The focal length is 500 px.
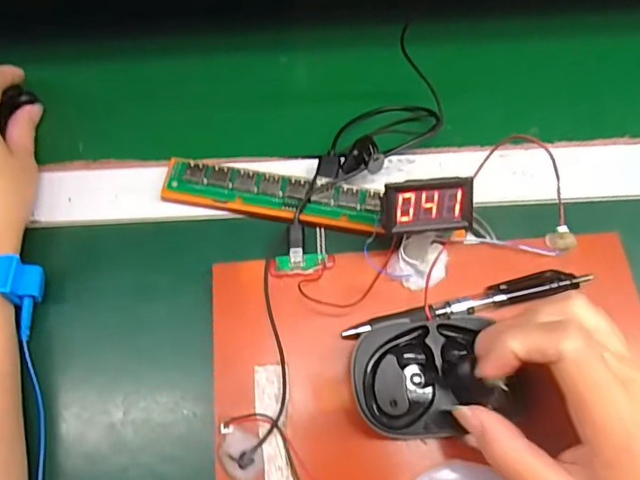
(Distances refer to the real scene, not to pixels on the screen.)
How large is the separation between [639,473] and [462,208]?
0.140m

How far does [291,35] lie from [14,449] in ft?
1.601

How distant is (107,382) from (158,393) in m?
0.031

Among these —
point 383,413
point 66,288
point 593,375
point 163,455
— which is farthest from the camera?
point 66,288

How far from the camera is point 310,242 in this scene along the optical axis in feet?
1.092

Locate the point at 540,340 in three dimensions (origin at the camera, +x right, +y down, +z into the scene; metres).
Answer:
(0.089, 0.041, 0.208)

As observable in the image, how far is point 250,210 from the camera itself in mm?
327

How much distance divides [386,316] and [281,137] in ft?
1.133

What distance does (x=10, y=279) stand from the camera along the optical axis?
28.4cm

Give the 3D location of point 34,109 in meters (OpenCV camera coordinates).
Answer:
(-0.207, -0.094, 0.354)

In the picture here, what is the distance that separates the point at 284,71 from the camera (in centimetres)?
58.0

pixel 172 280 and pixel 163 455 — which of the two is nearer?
pixel 163 455

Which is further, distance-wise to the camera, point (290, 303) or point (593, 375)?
point (290, 303)

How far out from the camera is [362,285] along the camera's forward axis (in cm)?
30.4

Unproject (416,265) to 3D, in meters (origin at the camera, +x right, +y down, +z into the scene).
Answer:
(0.058, 0.016, 0.306)

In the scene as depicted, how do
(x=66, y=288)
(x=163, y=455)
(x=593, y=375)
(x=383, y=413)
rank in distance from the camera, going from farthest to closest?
1. (x=66, y=288)
2. (x=163, y=455)
3. (x=383, y=413)
4. (x=593, y=375)

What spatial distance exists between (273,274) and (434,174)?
0.441 ft

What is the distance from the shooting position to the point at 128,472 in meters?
0.281

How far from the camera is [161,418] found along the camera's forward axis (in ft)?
0.962

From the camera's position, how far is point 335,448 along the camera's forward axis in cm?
27.8

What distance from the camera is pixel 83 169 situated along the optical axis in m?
0.349

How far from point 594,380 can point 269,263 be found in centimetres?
18.2

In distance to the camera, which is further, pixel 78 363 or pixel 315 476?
pixel 78 363
